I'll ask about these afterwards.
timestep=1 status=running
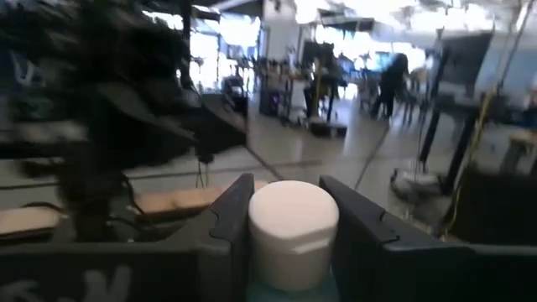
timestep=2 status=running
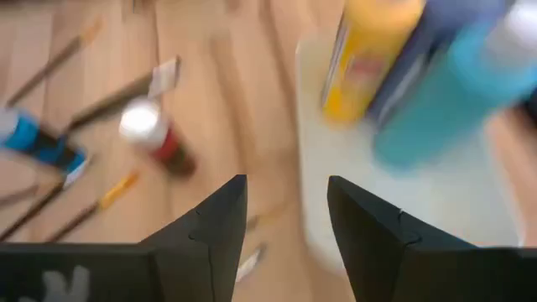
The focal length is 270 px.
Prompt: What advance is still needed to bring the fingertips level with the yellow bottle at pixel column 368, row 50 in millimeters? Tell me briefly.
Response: 110 millimetres.

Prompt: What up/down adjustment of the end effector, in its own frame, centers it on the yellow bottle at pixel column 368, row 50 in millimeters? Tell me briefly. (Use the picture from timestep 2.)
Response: Move 56 millimetres up.

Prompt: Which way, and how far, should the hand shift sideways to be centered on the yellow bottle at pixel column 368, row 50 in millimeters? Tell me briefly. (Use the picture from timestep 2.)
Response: Approximately 62 millimetres right.

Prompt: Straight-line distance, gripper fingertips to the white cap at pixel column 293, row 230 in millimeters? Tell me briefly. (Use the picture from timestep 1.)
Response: The fingertips are 36 millimetres from the white cap at pixel column 293, row 230.

